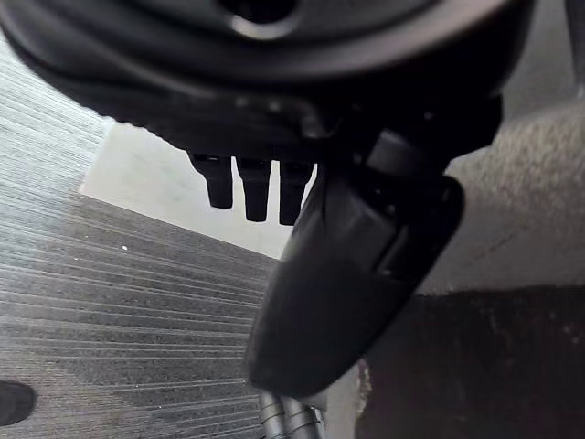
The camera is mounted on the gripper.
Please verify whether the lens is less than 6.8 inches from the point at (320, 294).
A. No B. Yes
B

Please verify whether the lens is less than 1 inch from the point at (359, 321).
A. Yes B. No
B

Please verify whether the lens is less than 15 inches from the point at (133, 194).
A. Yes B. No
B

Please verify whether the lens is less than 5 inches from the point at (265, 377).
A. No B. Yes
B

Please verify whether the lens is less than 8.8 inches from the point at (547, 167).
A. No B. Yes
B

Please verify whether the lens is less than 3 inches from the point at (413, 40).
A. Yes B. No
A

